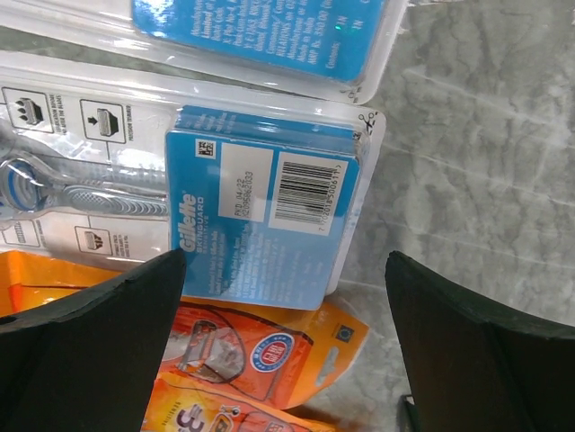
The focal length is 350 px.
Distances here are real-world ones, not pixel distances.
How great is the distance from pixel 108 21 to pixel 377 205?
0.417 ft

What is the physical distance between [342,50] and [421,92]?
0.149ft

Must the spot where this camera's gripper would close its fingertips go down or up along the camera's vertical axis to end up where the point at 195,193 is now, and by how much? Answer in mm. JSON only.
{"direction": "up", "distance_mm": 26}

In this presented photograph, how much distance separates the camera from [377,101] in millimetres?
137

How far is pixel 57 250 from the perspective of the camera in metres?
0.176

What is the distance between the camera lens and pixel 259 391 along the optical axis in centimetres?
19.1

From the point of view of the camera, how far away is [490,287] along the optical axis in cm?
19.3

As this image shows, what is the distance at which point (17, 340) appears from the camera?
0.062m

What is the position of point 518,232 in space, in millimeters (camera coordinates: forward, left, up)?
(173, -111, -9)

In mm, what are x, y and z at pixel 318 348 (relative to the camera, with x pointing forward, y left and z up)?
(188, -13, -72)

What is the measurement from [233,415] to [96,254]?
0.471 feet

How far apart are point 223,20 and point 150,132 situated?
0.061m

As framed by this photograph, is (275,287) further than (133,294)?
Yes

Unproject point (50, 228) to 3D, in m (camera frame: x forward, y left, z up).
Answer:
(0.168, 0.117, -0.007)

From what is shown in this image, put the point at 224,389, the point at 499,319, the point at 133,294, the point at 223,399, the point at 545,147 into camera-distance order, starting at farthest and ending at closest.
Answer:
the point at 223,399 → the point at 224,389 → the point at 545,147 → the point at 133,294 → the point at 499,319

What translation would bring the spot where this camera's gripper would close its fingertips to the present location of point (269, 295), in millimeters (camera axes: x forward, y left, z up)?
(12, 6, -19)

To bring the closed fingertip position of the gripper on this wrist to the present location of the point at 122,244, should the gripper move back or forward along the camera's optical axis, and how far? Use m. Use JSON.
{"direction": "forward", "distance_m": 0.025}

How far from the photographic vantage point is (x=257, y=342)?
0.582 feet

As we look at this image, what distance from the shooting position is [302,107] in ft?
0.452

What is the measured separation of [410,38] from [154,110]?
99 mm

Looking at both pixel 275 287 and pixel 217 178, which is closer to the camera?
pixel 217 178

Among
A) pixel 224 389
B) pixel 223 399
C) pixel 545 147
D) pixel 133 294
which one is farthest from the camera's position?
pixel 223 399

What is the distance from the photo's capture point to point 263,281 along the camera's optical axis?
0.513 ft

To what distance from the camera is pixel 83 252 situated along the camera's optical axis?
0.177 m

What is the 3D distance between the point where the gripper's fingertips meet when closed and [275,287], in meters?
0.017

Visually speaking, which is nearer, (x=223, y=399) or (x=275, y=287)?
(x=275, y=287)

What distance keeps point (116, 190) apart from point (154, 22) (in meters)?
0.082
